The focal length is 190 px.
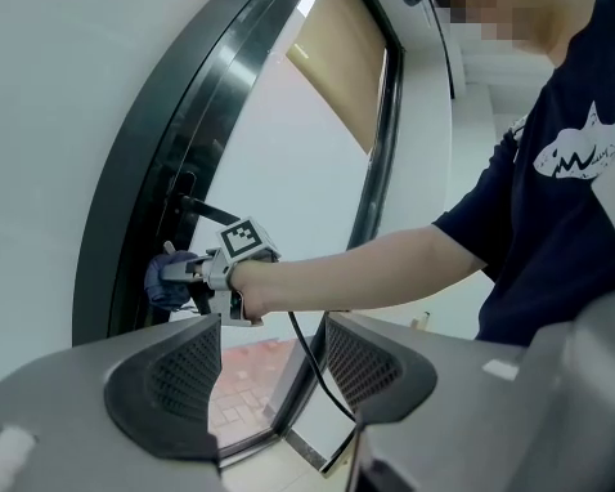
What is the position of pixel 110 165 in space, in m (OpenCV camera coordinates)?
(-0.269, -0.108, 0.169)

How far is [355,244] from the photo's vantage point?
0.950 meters

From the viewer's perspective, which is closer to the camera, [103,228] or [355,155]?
[103,228]

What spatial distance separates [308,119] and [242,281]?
0.514 m

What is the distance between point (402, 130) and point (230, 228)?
3.783 ft

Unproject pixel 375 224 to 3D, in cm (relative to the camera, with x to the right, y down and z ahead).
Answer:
(34.2, -10.3, 97.6)

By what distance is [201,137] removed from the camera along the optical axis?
291mm

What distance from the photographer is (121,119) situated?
0.166 m

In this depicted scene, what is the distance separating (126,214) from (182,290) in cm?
15.5

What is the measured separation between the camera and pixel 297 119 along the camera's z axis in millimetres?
491

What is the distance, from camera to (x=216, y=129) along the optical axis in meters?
0.314

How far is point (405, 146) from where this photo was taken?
96.6cm

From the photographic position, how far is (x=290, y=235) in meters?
0.590

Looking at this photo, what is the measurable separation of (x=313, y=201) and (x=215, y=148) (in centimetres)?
37.1

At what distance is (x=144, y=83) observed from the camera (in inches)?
6.62

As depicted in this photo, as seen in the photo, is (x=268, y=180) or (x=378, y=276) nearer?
(x=378, y=276)

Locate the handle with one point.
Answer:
(210,213)

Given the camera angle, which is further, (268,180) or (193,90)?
(268,180)
